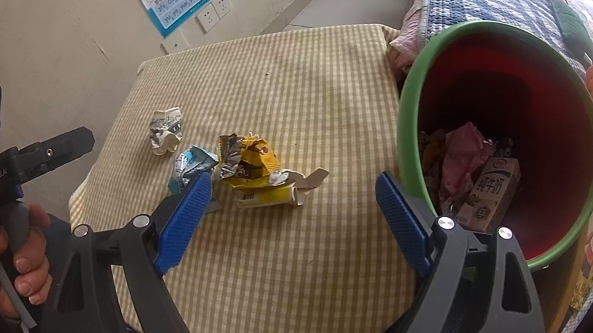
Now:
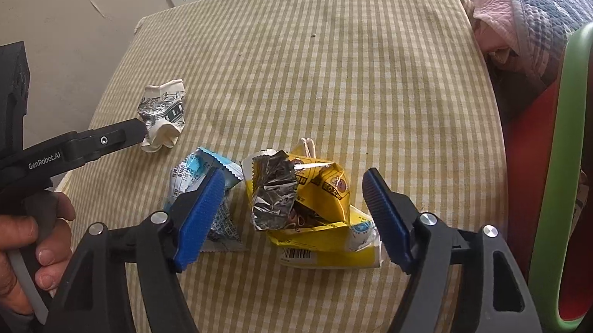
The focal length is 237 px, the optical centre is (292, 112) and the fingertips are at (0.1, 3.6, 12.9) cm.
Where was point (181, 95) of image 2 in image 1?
[179, 118]
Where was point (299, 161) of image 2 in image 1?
[243, 138]
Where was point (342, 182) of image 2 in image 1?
[266, 148]
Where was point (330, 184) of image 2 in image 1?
[258, 148]
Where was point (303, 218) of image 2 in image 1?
[247, 170]
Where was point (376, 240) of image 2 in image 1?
[289, 183]
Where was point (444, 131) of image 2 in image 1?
[350, 126]
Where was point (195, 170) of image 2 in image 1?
[189, 159]
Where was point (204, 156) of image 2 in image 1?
[195, 151]
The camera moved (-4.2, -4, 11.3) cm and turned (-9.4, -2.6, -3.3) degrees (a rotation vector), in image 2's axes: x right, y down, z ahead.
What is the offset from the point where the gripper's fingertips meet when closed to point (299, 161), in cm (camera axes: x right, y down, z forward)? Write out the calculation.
In image 1: (243, 138)
Lens distortion: small
Corrected for the turn = (243, 138) rotated by (9.4, 2.6, 3.3) degrees = (254, 96)
Parallax in y = 96 - 161 = -65 px
Pixels from centre = 96 - 112 = -16 px
Depth = (focal length * move down - pixels from centre * move ahead) / parallax = (237 * (-4) - (-16) * 11.3) / (-65) = (-948 - (-180.8)) / (-65) = -767.2 / (-65) = 11.8 cm
Right of the camera = (x - centre x) * depth / focal length = (299 - 292) * 11.8 / 237 = 0.3 cm
Down from the camera = (y - centre y) * depth / focal length = (161 - 112) * 11.8 / 237 = 2.4 cm
Offset = (right, down, depth) - fingertips = (0.3, 2.4, 11.8) - (0.1, 3.6, 12.9) = (0.2, -1.2, -1.1) cm
Is that point where the fingertips would close? maybe
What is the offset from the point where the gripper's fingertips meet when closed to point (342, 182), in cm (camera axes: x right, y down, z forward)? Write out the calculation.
In image 1: (266, 148)
Lens distortion: small
Corrected for the turn = (266, 148) rotated by (9.4, 2.6, 3.3) degrees = (276, 108)
Parallax in y = 108 - 182 = -74 px
Pixels from centre = 108 - 112 = -4 px
Depth = (focal length * move down - pixels from centre * move ahead) / parallax = (237 * (-4) - (-4) * 11.3) / (-74) = (-948 - (-45.2)) / (-74) = -902.8 / (-74) = 12.2 cm
Right of the camera: about 2.7 cm
Down from the camera: about 3.8 cm
Offset = (right, down, depth) - fingertips = (2.7, 3.8, 12.2) - (0.1, 3.6, 12.9) = (2.6, 0.2, -0.7) cm
Is that point where the fingertips would close? maybe
